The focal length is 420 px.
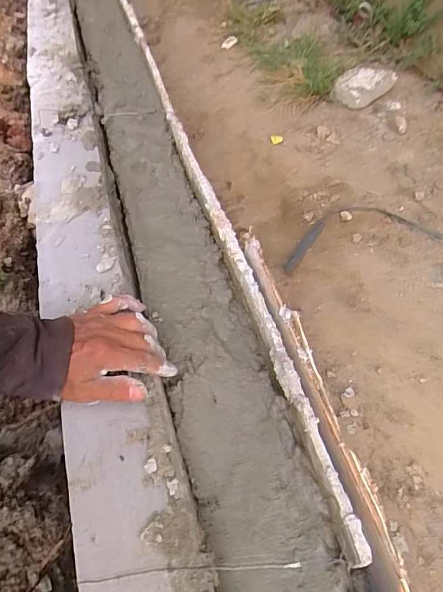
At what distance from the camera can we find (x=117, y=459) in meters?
0.37

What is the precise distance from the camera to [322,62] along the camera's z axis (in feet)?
3.20

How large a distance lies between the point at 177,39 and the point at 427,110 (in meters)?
0.68

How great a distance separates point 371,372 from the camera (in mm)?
542

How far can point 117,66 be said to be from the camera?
0.82m

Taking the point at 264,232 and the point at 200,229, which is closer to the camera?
the point at 200,229

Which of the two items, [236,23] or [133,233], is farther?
[236,23]

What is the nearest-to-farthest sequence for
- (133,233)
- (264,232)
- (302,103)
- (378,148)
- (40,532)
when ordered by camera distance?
1. (40,532)
2. (133,233)
3. (264,232)
4. (378,148)
5. (302,103)

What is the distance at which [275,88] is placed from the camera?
0.92m

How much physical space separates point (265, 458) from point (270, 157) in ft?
1.96

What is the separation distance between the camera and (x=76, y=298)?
0.46 m

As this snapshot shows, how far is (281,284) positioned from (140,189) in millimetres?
255

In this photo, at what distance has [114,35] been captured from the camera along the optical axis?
2.986 ft

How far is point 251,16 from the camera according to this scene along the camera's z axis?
1.14 m

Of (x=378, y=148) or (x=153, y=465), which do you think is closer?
(x=153, y=465)

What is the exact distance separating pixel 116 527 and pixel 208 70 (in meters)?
1.00

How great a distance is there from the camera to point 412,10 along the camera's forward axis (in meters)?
0.90

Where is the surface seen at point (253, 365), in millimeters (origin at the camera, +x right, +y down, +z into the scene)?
(35, 75, 452)

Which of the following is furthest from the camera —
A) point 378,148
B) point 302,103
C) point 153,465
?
point 302,103

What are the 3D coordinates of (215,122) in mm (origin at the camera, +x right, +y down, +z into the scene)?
(-12, -369, 888)

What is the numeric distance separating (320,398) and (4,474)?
379 millimetres

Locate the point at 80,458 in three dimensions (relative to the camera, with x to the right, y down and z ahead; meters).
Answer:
(-0.128, 0.146, 0.376)

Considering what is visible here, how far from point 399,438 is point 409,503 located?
71 mm
